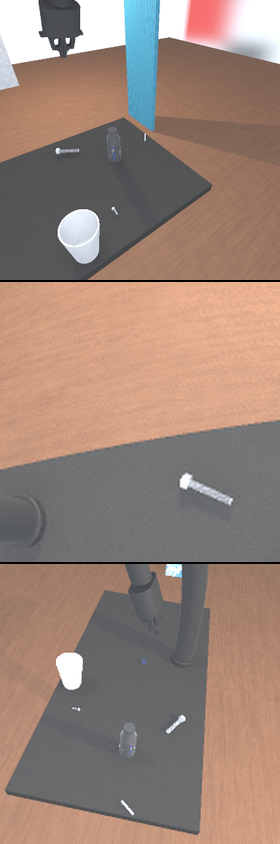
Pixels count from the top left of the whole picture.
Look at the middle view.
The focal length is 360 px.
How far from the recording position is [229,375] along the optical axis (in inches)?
56.25

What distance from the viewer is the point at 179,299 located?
5.291 ft

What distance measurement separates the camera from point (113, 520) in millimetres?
553

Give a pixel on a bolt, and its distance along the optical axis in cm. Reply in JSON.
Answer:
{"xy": [200, 488], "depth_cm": 51.4}

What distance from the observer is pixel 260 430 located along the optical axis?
52.9cm

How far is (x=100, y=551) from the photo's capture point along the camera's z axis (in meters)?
0.55

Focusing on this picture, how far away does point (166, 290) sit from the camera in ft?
5.41
